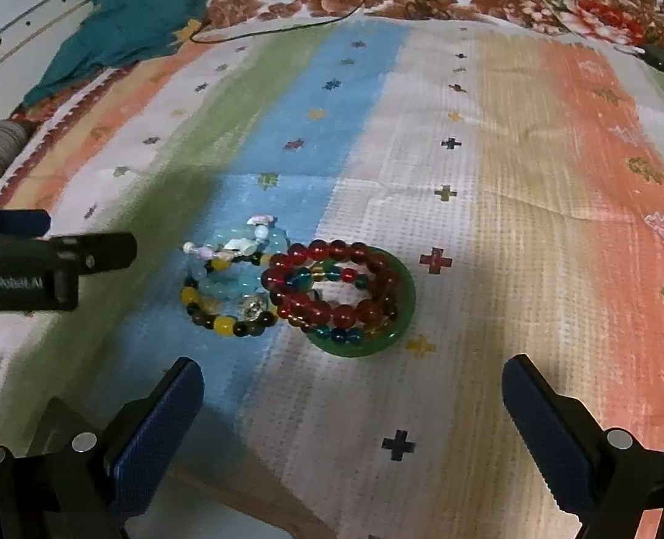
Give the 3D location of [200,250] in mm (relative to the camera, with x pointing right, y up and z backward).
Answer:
(-97, 13, -265)

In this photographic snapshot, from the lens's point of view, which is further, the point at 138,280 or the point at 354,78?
the point at 354,78

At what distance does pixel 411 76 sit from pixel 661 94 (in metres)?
0.36

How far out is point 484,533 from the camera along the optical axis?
13.4 centimetres

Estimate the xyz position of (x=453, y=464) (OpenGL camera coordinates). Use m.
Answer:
(0.058, -0.096, -0.160)

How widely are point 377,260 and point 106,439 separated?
0.596 ft

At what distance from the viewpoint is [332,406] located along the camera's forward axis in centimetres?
19.2

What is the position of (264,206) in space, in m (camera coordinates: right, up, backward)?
(-0.053, 0.049, -0.289)

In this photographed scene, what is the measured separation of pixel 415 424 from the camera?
17.6 cm

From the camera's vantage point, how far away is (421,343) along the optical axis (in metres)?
0.20

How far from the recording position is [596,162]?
0.26 metres

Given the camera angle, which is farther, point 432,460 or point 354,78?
point 354,78

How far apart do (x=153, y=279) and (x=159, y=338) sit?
0.05 metres

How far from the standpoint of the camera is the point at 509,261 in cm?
22.0

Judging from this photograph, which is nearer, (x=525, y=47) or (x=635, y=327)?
(x=635, y=327)

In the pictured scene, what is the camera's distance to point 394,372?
0.20 m

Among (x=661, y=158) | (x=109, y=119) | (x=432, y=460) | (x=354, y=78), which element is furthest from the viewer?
(x=109, y=119)

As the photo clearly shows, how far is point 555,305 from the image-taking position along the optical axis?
0.643 feet

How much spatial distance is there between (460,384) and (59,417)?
0.21 metres

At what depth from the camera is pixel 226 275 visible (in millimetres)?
255

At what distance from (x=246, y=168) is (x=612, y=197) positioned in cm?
31.3

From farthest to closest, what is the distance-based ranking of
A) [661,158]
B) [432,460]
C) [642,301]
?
[661,158] > [642,301] > [432,460]

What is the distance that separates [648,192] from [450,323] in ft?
0.73
